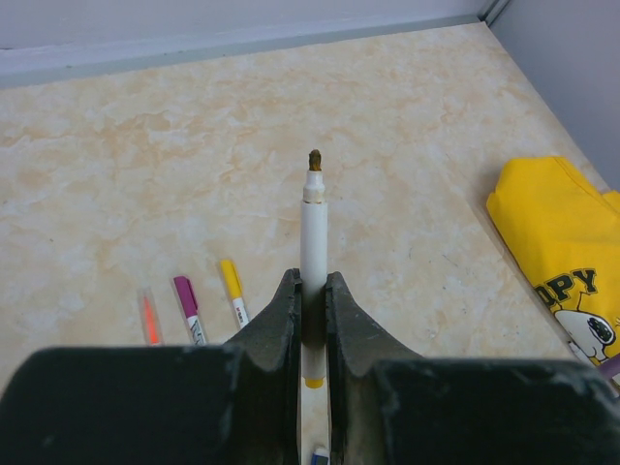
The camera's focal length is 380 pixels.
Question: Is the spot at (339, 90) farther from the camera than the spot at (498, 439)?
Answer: yep

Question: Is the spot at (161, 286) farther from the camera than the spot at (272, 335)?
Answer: yep

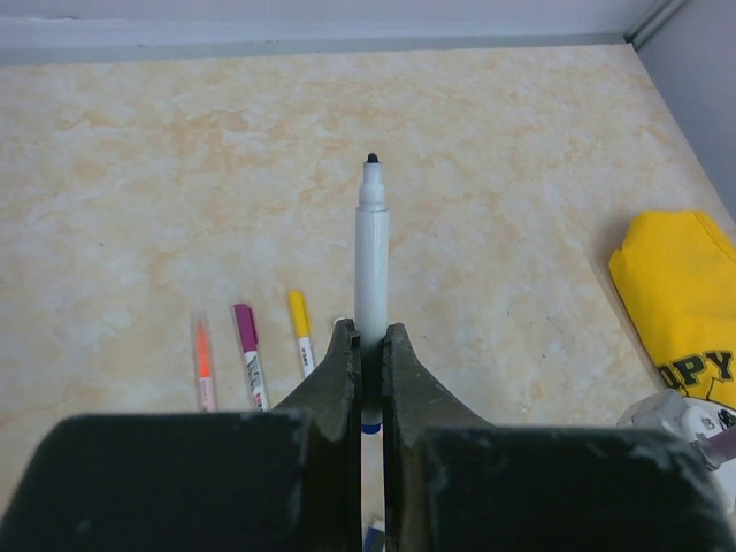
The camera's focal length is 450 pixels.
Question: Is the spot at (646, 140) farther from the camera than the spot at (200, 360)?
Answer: yep

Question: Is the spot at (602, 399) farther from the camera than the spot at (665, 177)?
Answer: nope

